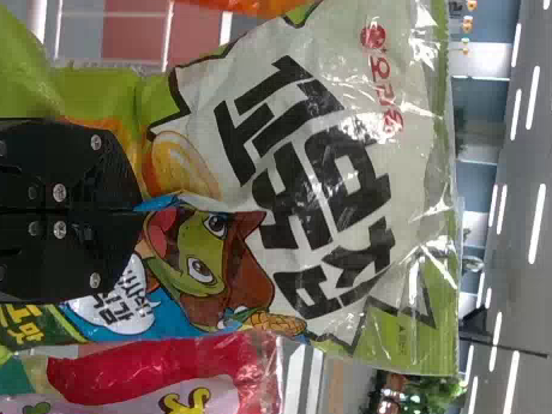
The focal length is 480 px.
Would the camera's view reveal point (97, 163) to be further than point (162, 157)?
No

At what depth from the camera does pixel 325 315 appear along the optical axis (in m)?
0.183

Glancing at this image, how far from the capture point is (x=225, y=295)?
186 millimetres

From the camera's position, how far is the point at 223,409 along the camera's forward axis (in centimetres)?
24.4

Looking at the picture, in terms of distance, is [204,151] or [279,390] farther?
[279,390]

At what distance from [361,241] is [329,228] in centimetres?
1.3

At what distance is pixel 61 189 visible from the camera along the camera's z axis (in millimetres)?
141

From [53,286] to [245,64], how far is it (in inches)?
4.25

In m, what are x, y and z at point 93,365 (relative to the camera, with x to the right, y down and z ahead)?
(-0.097, 0.085, 0.255)

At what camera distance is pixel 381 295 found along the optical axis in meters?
0.177

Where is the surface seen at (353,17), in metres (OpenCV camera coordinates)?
(0.030, -0.073, 0.181)

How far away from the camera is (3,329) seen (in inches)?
8.46

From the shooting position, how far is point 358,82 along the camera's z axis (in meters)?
0.174

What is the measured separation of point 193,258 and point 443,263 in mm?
94

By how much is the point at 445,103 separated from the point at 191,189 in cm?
10.3

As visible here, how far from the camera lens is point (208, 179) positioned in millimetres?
189

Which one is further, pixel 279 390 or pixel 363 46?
pixel 279 390
